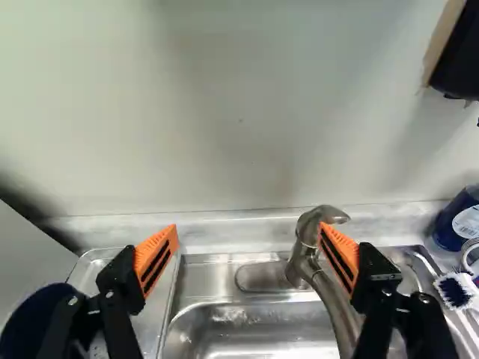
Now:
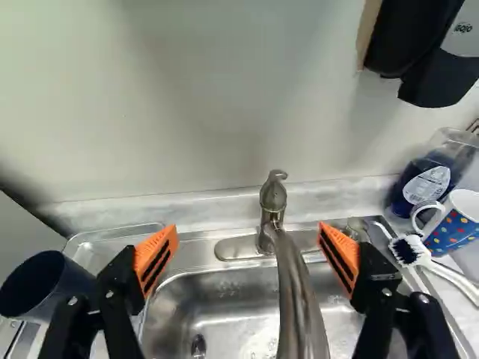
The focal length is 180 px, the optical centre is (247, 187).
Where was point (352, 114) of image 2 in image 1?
[406, 136]
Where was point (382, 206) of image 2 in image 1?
[424, 235]
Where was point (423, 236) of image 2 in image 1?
[474, 275]
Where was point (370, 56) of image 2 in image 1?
[437, 74]
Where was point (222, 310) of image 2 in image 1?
[239, 340]
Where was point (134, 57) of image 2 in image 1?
[165, 68]
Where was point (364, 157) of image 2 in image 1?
[410, 181]
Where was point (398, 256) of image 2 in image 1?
[445, 297]
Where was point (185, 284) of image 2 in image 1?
[201, 315]
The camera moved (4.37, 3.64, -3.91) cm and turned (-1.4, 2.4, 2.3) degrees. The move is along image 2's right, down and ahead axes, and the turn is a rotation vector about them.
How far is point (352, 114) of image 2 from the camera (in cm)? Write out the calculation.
In image 1: (406, 136)
Lens distortion: small
Corrected for the turn = (406, 136) rotated by (1.4, -2.4, -2.3) degrees = (392, 127)
Parallax in x = 392 - 352 = 40 px
Pixels from centre = 392 - 247 = 145 px
Depth = (focal length × move right - pixels from centre × move ahead) / parallax = (180 × 4.37 - 145 × (-3.91)) / 40 = (786.6 - (-566.95)) / 40 = 1353.55 / 40 = 33.8 cm
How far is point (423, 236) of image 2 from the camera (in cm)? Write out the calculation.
In image 1: (474, 275)
Lens distortion: too large to triangulate
Depth by eye ≈ 40.1 cm
